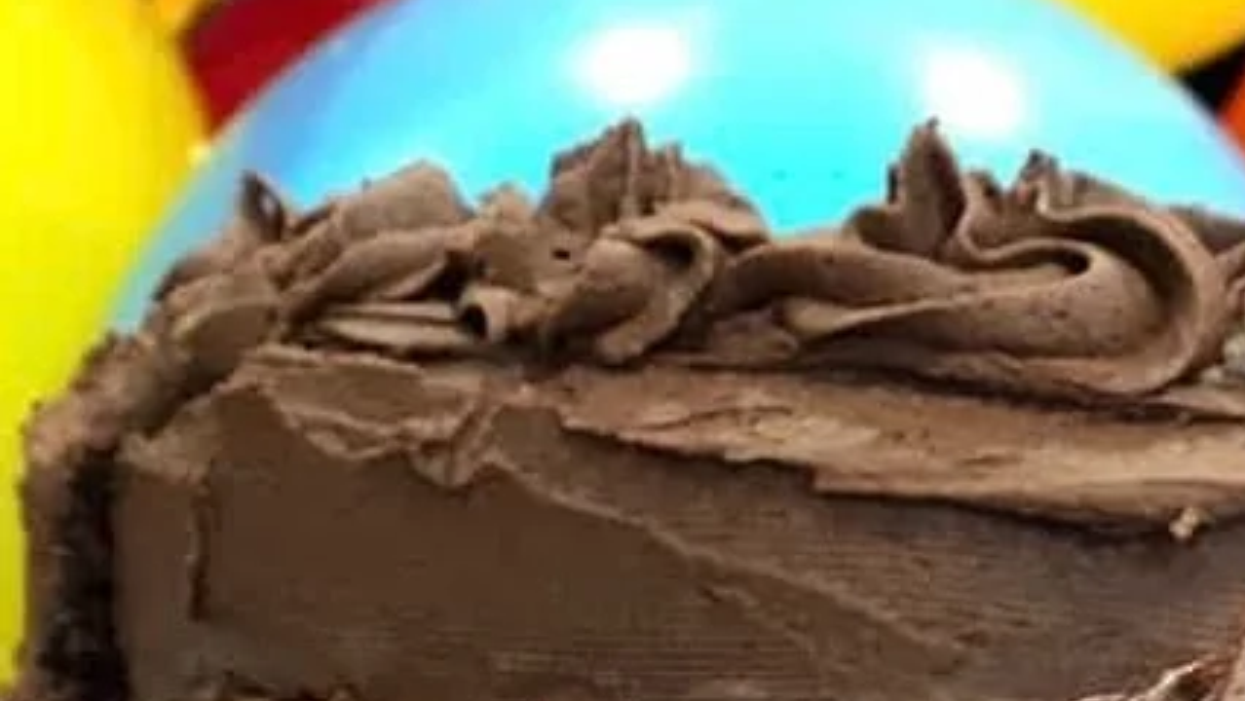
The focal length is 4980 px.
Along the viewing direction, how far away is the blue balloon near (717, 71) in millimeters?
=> Seen from the camera, the blue balloon near (717, 71) lies at a depth of 1048 mm.
